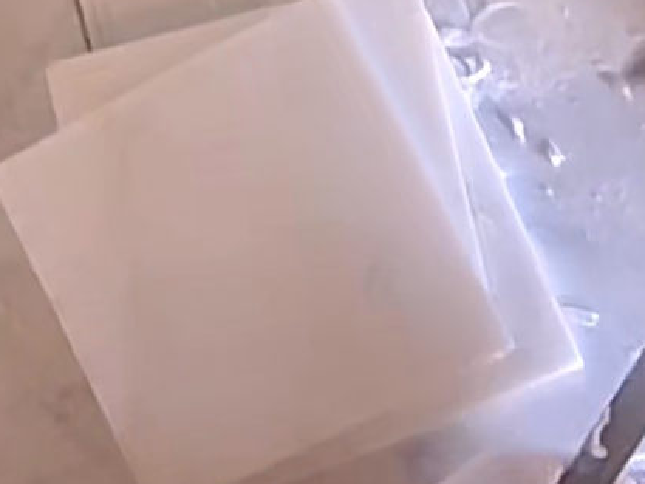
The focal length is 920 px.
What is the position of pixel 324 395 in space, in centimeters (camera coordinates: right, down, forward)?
(0.1, 6.0, 36.2)

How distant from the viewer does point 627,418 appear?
1.095 feet

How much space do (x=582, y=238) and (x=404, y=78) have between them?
0.096 metres

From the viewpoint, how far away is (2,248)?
15.23 inches

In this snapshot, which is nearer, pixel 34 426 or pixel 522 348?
pixel 522 348

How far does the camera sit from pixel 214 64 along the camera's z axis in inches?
14.06

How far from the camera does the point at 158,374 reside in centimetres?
35.9

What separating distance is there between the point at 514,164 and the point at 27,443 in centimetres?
23.5

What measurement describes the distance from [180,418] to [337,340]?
6.9cm

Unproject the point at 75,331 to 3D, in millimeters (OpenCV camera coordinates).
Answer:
(-96, 35, 354)

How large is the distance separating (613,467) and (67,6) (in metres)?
0.287

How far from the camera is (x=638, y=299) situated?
368mm

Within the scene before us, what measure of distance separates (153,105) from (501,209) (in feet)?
0.468

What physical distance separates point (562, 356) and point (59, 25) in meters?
0.249

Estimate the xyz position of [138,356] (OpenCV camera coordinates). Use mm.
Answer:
(-72, 45, 358)

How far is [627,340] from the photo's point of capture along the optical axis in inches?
14.39

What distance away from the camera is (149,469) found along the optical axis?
1.163 feet

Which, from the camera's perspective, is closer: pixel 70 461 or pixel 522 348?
pixel 522 348

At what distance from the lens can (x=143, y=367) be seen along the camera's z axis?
358 mm

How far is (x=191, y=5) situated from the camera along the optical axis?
1.273 ft
